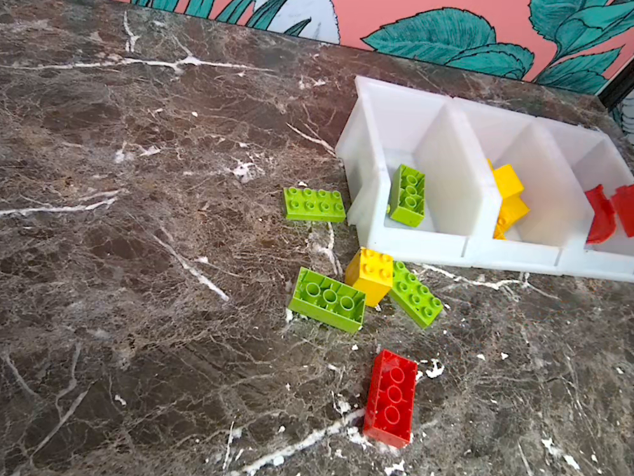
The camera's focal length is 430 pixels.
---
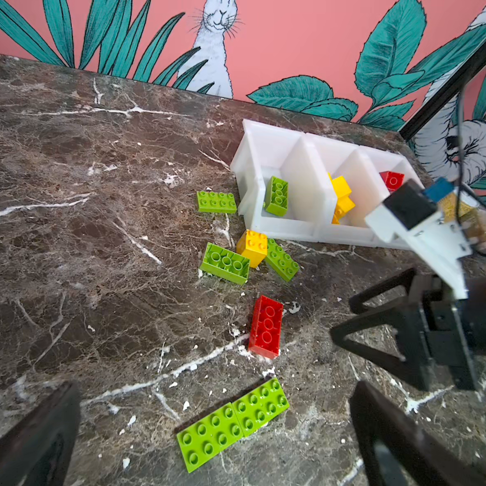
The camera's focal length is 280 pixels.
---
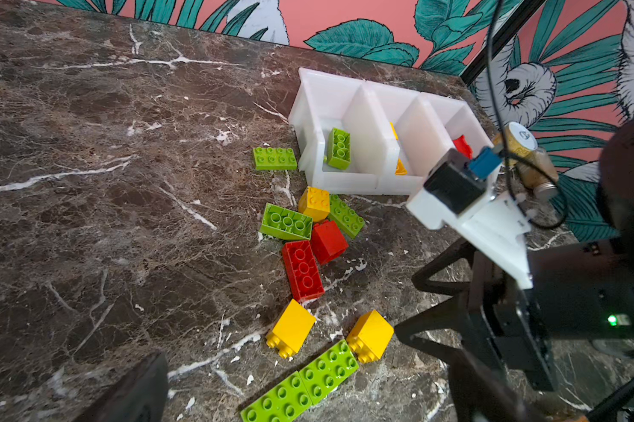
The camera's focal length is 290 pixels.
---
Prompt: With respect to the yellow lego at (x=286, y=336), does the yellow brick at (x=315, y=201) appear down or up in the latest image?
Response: up

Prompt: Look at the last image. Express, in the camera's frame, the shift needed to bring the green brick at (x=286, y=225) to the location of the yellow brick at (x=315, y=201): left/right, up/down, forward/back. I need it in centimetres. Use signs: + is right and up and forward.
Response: [+4, +3, +0]

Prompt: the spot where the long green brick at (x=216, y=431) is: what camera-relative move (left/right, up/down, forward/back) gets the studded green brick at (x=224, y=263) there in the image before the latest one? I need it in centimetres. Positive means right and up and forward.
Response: [-1, -15, -10]

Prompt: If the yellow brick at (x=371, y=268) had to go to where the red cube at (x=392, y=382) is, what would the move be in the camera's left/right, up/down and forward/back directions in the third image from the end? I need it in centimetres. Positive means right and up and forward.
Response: [+1, -9, -3]

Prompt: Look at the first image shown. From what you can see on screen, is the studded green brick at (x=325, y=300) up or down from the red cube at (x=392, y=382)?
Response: up

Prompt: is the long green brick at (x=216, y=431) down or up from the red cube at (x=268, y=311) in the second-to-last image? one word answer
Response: down

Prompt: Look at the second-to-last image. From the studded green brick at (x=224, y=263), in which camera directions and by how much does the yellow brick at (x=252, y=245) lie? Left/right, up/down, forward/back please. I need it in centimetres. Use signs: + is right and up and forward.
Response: [+4, +2, -1]

